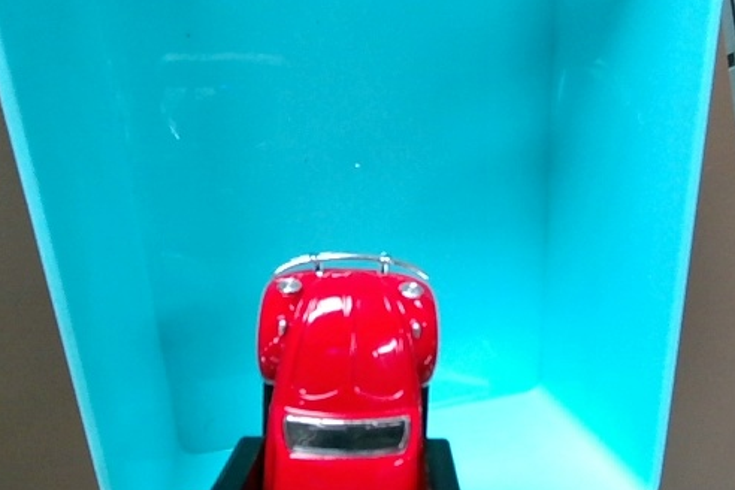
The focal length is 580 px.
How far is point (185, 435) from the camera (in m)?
0.299
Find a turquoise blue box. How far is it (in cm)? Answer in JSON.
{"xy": [459, 88], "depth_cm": 28.5}
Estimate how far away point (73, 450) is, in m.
0.283
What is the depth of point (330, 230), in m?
0.291
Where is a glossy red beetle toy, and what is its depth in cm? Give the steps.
Pixel: (348, 320)
Opposite edges: (266, 433), (423, 433)
Size in pixels = 423 - 266 = 157 px
Real size ~ 3.6 cm
Depth = focal length * real size / size in pixels = 580 * 3.6 / 157 = 13.3 cm
